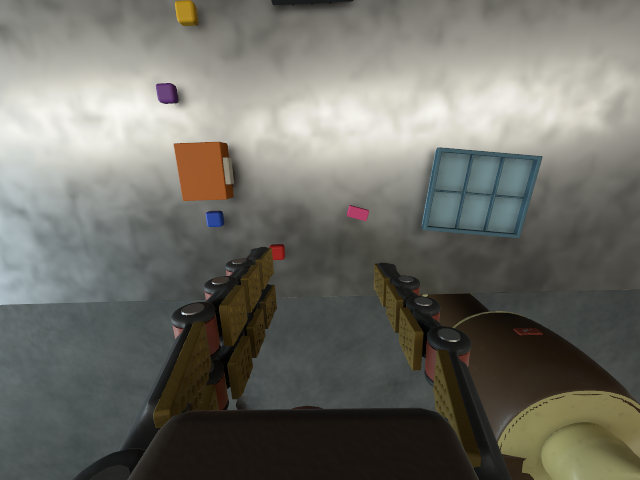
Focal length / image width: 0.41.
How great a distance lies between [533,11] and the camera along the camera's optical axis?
50.3 cm

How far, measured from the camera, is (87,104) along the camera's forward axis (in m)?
0.558

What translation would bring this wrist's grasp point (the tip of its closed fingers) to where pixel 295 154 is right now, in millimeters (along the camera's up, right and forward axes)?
(208, -53, 410)

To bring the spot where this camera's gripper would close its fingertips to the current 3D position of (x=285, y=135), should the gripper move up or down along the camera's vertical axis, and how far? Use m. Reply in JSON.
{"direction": "up", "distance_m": 0.244}

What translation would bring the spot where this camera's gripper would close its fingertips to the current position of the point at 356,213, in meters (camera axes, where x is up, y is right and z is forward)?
(0.087, 0.076, 0.426)

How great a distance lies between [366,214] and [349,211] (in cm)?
3.7

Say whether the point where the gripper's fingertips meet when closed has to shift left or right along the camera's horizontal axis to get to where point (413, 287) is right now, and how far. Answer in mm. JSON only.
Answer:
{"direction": "right", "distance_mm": 47}

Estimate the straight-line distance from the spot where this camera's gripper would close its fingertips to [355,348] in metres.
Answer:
1.961

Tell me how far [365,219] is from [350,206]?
43mm

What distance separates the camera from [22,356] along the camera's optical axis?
203.4 cm

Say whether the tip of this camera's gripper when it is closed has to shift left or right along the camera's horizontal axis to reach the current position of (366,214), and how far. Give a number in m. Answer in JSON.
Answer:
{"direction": "right", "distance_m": 0.097}

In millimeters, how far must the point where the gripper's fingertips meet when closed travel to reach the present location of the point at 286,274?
490

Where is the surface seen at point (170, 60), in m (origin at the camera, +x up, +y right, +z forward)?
(0.347, -0.289, 0.534)

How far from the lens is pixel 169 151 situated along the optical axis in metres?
0.579

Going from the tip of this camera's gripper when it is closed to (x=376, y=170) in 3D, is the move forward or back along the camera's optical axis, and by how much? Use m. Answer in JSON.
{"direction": "forward", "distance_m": 0.415}

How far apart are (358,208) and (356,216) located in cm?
1.8

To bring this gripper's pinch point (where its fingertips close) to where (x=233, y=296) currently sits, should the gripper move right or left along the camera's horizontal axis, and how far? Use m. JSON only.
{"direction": "left", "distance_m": 0.038}

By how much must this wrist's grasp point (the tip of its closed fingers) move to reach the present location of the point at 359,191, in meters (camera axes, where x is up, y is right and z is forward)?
(0.134, 0.082, 0.428)

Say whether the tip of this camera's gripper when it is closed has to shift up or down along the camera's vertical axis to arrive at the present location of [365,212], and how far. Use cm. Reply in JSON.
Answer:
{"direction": "up", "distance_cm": 8.9}

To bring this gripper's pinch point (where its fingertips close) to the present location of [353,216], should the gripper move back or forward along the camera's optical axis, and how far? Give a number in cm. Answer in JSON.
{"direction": "forward", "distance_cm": 42.8}
